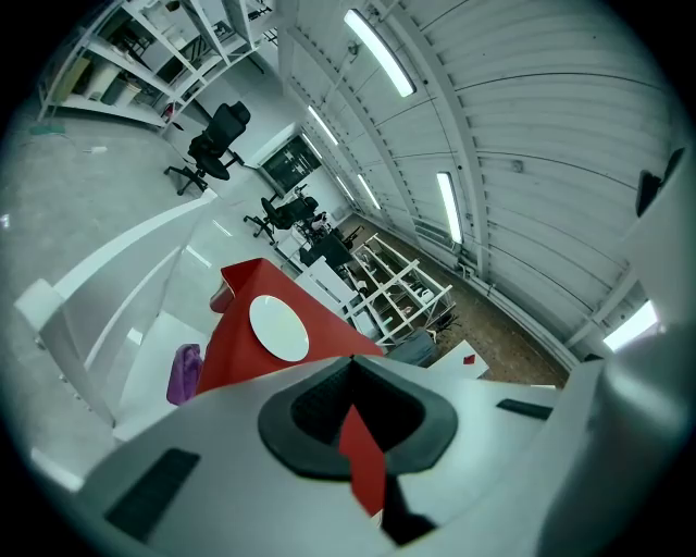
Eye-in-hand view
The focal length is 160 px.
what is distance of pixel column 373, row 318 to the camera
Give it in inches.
104.2 inches

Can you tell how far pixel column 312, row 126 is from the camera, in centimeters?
282.3 centimeters

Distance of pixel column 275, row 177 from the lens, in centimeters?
320.0 centimeters

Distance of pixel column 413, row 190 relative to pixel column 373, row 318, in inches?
90.9 inches

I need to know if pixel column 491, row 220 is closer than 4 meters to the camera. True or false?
true

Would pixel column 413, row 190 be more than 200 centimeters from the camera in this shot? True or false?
true

